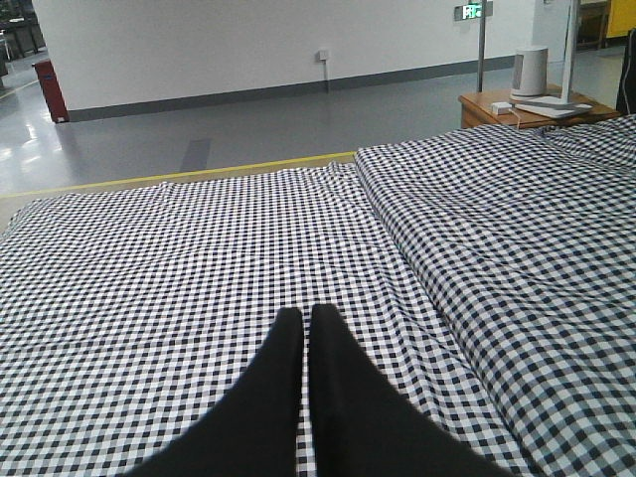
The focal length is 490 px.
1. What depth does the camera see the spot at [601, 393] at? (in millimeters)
approximately 542 mm
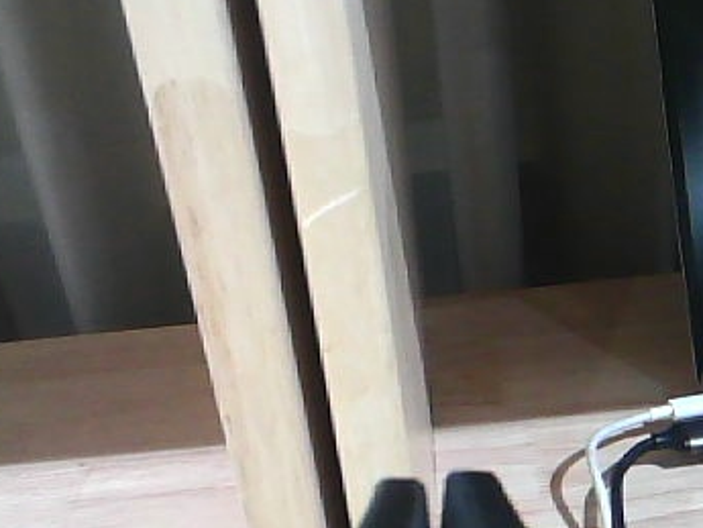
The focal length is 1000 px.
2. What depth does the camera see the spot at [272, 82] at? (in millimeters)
approximately 206 mm
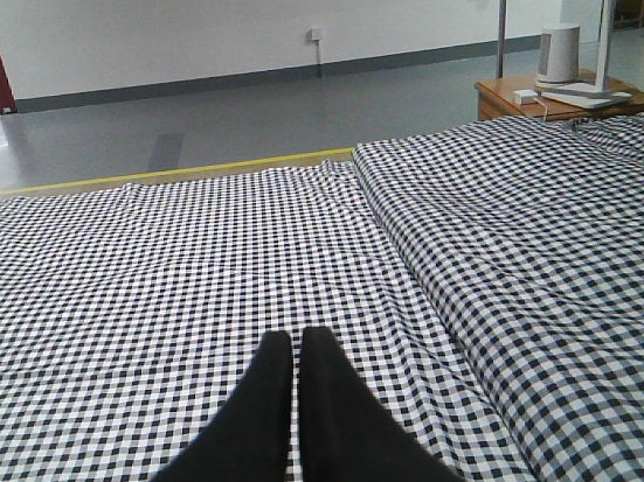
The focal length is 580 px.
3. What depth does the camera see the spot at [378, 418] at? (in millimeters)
approximately 86 mm
